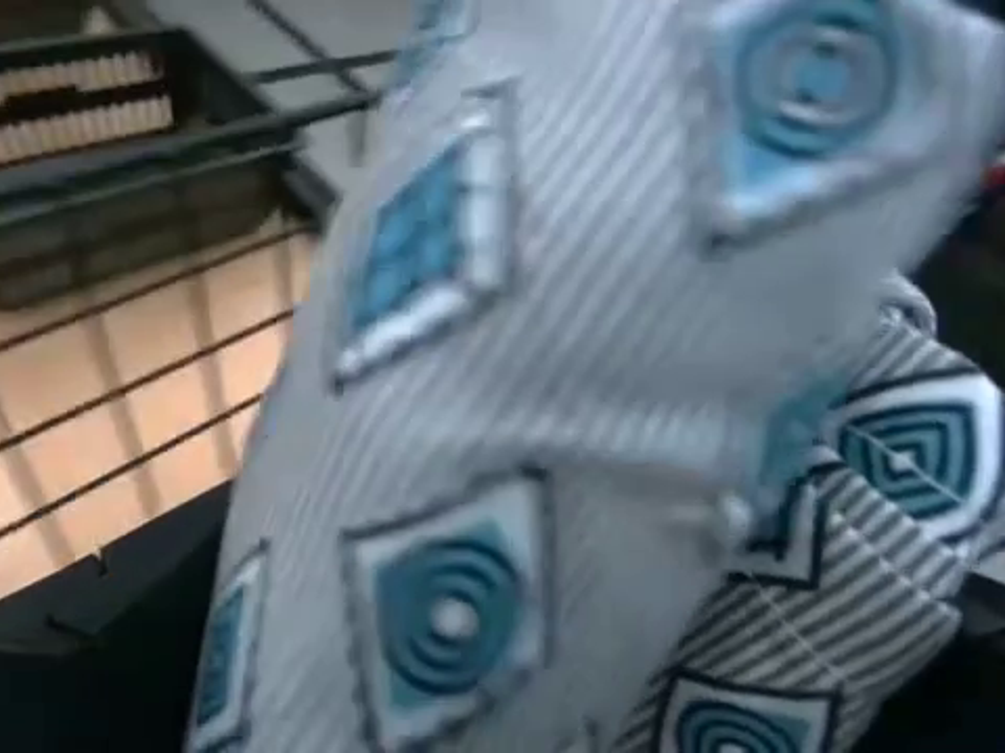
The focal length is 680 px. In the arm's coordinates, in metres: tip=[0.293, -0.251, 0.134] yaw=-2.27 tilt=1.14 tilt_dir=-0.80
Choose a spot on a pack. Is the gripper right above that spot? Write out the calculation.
Pack: pixel (581, 377)
Spot straight below the gripper: (355, 749)
Offset right in the picture ≈ -0.009 m (measured in the arm's xy plane; from this camera angle, the point appears right of the landing spot)
Offset up in the picture ≈ -0.027 m (measured in the arm's xy plane; from this camera angle, the point appears above the landing spot)
Picture right, in the arm's axes = (cos(yaw), sin(yaw)) = (cos(-2.27), sin(-2.27)) = (-0.644, -0.765)
Picture up, in the arm's axes = (-sin(yaw), cos(yaw)) = (0.765, -0.644)
Move = offset right × picture right + offset up × picture up = -0.009 × (-0.644, -0.765) + (-0.027) × (0.765, -0.644) = (-0.015, 0.024) m
Goal = tip + move = (0.293, -0.251) + (-0.015, 0.024) = (0.278, -0.227) m
Length of the move = √((-0.015)² + 0.024²) = 0.028 m
Lined up (within 0.02 m)? 0.028 ≥ 0.02, so no
